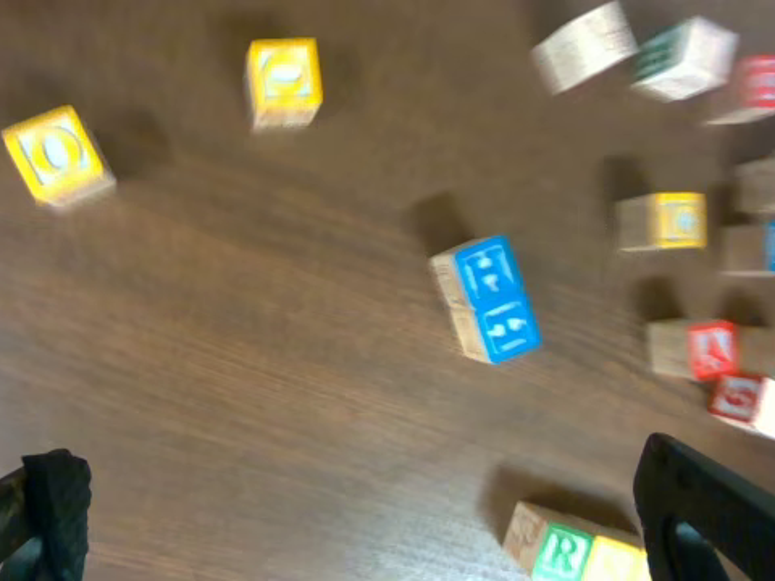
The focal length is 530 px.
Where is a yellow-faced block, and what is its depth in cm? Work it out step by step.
Location: (680, 223)
Endpoints: (679, 194), (679, 247)
Apparent span = 247 − 194 = 53 px
True span ≈ 3.0 cm
Distance from the camera = focal length × true span / apparent span = 530 × 3.0 / 53 = 30.0 cm
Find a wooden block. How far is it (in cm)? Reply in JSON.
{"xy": [685, 63], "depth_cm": 29.1}
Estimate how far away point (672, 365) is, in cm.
30.8
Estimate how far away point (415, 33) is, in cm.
29.0
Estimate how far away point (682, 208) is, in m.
0.290
